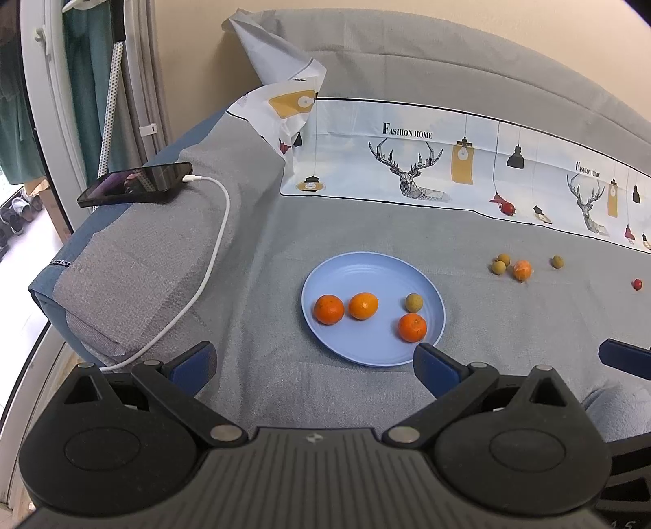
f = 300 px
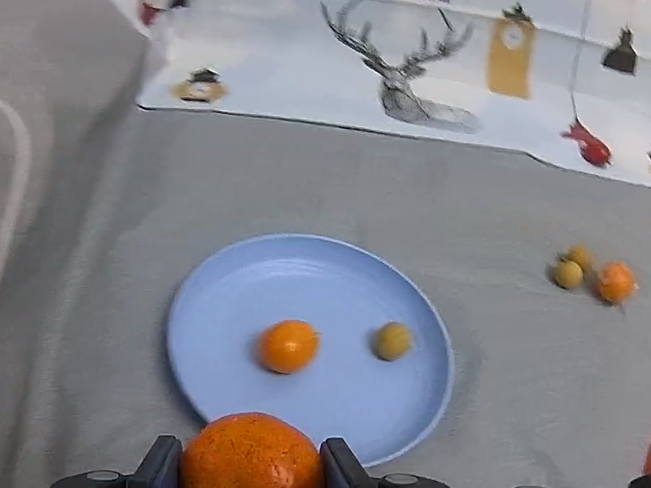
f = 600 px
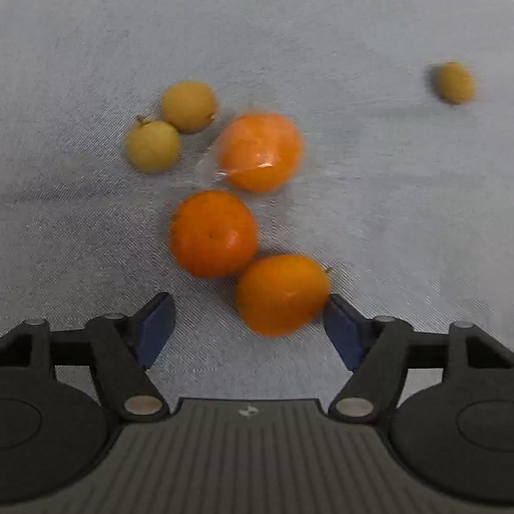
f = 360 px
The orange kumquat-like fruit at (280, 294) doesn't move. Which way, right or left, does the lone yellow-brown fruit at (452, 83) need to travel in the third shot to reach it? Left
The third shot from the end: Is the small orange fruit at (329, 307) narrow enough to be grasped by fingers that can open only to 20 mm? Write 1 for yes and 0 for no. 0
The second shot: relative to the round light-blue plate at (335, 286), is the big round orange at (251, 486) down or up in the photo Down
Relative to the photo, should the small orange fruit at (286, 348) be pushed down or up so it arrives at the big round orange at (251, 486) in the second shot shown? Down
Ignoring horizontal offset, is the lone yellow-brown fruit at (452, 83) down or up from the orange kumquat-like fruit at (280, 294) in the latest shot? Up
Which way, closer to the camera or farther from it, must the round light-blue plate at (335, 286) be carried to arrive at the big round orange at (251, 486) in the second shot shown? Closer
